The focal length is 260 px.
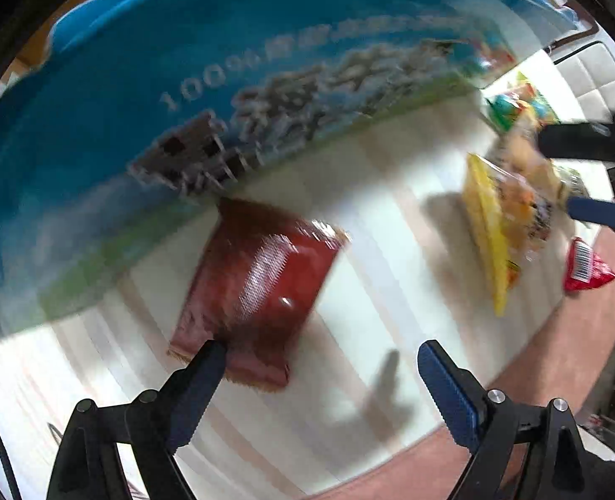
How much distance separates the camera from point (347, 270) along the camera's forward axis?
13.0cm

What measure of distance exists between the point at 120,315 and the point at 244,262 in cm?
8.5

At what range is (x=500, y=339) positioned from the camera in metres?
0.14

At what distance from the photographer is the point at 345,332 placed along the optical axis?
130 millimetres

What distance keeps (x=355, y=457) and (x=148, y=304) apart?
0.527 ft

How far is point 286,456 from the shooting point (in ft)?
0.41

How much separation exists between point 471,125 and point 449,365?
158 millimetres

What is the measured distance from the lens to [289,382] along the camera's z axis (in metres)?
0.13

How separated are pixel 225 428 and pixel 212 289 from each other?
87 millimetres

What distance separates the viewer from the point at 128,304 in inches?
4.69

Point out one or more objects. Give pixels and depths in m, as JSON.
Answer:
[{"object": "red pack", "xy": [258, 289], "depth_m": 0.123}]

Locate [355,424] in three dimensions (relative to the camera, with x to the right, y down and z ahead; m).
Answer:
(0.028, 0.106, 0.129)

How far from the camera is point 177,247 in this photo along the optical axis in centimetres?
12.2

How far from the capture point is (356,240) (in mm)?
131

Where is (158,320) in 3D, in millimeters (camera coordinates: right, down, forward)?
(-83, 37, 121)
